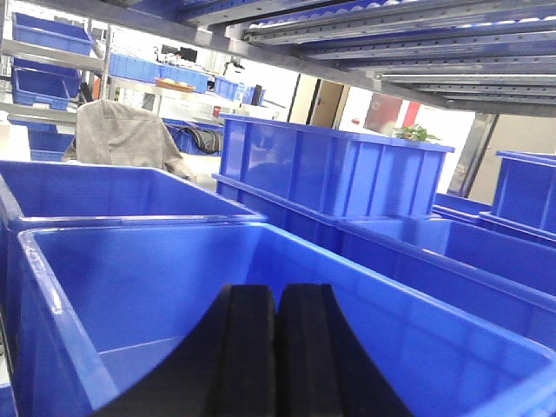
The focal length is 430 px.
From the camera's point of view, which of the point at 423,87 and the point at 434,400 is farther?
the point at 423,87

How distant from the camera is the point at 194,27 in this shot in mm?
915

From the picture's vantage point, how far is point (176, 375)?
7.9 cm

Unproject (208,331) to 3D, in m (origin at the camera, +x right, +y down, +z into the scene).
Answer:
(-0.014, 0.031, 0.095)

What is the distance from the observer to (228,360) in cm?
8.5

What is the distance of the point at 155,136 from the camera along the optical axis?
2073 millimetres

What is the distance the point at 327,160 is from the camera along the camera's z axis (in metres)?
0.782

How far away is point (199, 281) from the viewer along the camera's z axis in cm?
57.1

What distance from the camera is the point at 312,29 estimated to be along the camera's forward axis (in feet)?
2.750

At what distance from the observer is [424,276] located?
60.0cm

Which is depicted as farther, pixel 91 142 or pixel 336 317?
pixel 91 142

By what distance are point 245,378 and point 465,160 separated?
4.912 ft

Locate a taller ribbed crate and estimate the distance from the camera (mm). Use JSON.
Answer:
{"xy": [330, 170], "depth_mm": 778}

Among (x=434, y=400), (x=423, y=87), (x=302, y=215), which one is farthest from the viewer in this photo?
(x=423, y=87)

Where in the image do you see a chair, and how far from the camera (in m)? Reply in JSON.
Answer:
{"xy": [117, 135], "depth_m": 1.942}

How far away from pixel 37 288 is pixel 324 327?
0.295 m

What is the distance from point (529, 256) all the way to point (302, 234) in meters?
0.415

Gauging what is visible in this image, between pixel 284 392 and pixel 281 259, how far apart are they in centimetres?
49.0

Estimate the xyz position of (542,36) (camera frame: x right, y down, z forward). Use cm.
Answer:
(42.2, -23.9, 67.1)

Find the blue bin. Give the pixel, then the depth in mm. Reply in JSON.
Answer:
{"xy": [131, 295], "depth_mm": 517}
